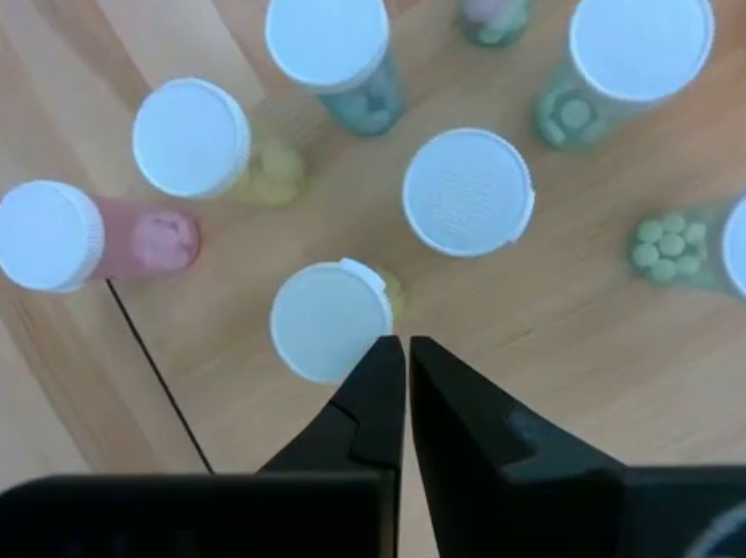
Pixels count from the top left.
### Tap the white cap seen at (469, 196) on its left side, camera view. Does the white cap seen at (469, 196) end up closer or farther, relative to the small bottle seen at (72, 238)? Return JSON.
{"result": "farther"}

### After turning this image a quarter turn clockwise, is the small bottle seen at (72, 238) below or above the white cap seen at (469, 196)? Return JSON.
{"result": "above"}

